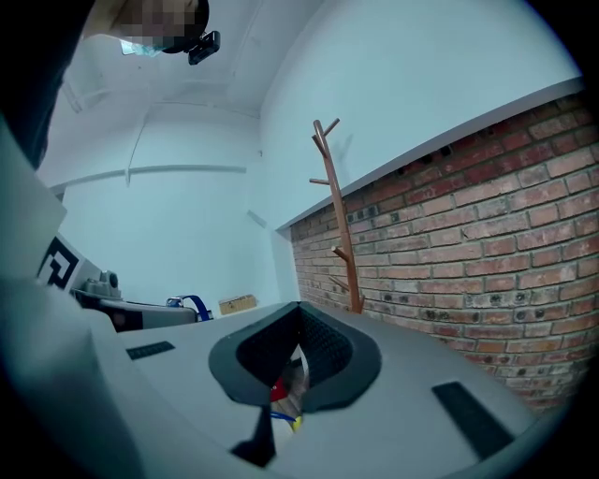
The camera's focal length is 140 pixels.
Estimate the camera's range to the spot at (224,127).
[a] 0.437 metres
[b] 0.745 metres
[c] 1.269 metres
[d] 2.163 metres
c

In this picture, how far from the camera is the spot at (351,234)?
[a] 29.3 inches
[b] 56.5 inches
a

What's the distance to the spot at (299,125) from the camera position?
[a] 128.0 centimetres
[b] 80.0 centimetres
b

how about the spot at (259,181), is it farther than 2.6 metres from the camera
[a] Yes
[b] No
b

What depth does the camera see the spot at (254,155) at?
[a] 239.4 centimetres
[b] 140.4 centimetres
b

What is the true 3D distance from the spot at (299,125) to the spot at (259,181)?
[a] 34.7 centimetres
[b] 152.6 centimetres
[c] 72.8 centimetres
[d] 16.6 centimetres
c

